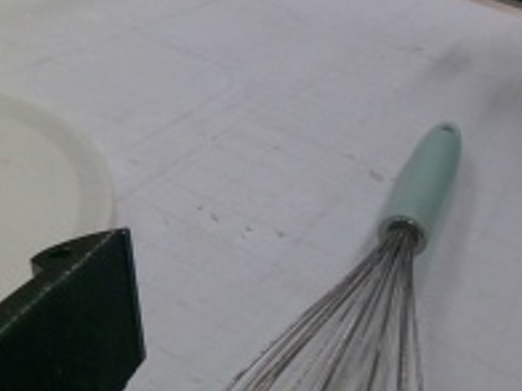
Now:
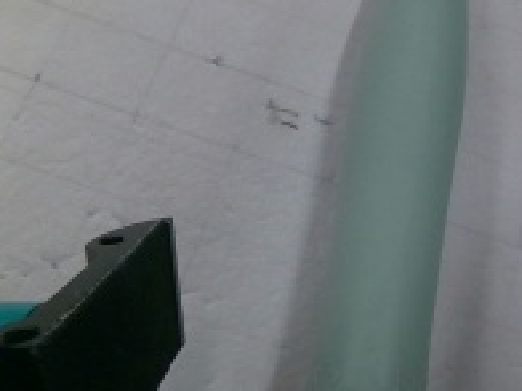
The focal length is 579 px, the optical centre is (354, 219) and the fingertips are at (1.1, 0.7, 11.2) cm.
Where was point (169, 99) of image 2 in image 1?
[327, 164]
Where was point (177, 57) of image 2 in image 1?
[333, 152]
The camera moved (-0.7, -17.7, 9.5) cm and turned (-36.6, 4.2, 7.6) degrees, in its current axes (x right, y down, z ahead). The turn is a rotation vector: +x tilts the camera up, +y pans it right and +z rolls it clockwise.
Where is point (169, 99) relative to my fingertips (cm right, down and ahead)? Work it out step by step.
Same point in image 1: (327, 164)
Lens distortion: small
Corrected for the turn = (327, 164) rotated by (36.6, -4.2, -7.6) degrees = (226, -294)
Disparity in y = -294 - 99 = -393 px
Pixels from centre = -294 - 219 = -513 px
Depth = (focal length * move down - pixels from centre * move ahead) / disparity = (579 * (-17.7) - (-513) * 9.5) / (-393) = (-10248.3 - (-4873.5)) / (-393) = -5374.8 / (-393) = 13.7 cm
Right of the camera = (x - centre x) * depth / focal length = (169 - 354) * 13.7 / 579 = -4.4 cm
Down from the camera = (y - centre y) * depth / focal length = (99 - 219) * 13.7 / 579 = -2.8 cm
Offset = (right, down, depth) - fingertips = (-4.4, -2.8, 13.7) - (1.1, 0.7, 11.2) = (-5.5, -3.5, 2.5) cm
Would the fingertips close on that exact spot? no
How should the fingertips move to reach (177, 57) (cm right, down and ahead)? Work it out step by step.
Same point in image 1: (333, 152)
Lens distortion: small
Corrected for the turn = (333, 152) rotated by (36.6, -4.2, -7.6) degrees = (230, -317)
Disparity in y = -317 - 57 = -374 px
Pixels from centre = -317 - 219 = -536 px
Depth = (focal length * move down - pixels from centre * move ahead) / disparity = (579 * (-17.7) - (-536) * 9.5) / (-374) = (-10248.3 - (-5092)) / (-374) = -5156.3 / (-374) = 13.8 cm
Right of the camera = (x - centre x) * depth / focal length = (177 - 354) * 13.8 / 579 = -4.2 cm
Down from the camera = (y - centre y) * depth / focal length = (57 - 219) * 13.8 / 579 = -3.9 cm
Offset = (right, down, depth) - fingertips = (-4.2, -3.9, 13.8) - (1.1, 0.7, 11.2) = (-5.3, -4.6, 2.6) cm
Would the fingertips close on that exact spot? no
